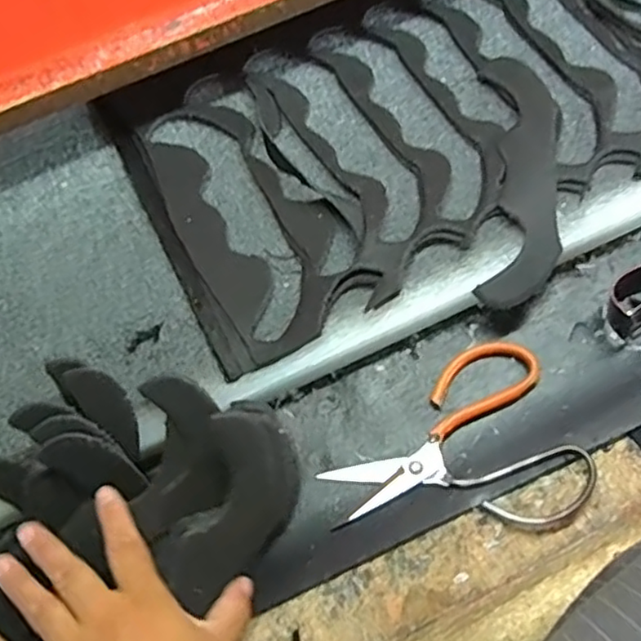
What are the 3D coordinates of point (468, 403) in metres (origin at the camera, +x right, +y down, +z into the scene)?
(0.115, 0.065, 0.491)

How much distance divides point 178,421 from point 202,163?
22.6 centimetres

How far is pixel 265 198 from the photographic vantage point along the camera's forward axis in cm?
54.4

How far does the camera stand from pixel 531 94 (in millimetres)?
532

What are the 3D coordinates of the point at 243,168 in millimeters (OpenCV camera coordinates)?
(-66, -133, 559)

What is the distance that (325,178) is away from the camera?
542 mm

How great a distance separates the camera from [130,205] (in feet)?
1.830

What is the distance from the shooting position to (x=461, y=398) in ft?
1.629

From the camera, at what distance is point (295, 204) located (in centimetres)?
53.5

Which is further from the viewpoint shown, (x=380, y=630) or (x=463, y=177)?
(x=463, y=177)

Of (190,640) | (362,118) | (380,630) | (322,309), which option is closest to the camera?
(190,640)

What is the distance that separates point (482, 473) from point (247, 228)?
27.1 cm

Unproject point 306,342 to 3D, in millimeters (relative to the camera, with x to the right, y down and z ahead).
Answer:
(-10, 16, 492)

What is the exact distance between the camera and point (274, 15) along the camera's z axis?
0.522m

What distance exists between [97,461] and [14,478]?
0.216 ft

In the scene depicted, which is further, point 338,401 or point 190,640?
point 338,401

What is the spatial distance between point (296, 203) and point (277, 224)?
0.024 meters

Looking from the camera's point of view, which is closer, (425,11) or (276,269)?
(276,269)

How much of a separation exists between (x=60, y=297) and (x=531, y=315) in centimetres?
38.7

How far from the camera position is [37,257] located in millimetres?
554

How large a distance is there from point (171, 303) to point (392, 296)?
0.582 feet

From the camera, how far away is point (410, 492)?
46.5cm

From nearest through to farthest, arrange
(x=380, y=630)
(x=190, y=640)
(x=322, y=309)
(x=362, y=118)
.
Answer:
(x=190, y=640) → (x=380, y=630) → (x=322, y=309) → (x=362, y=118)
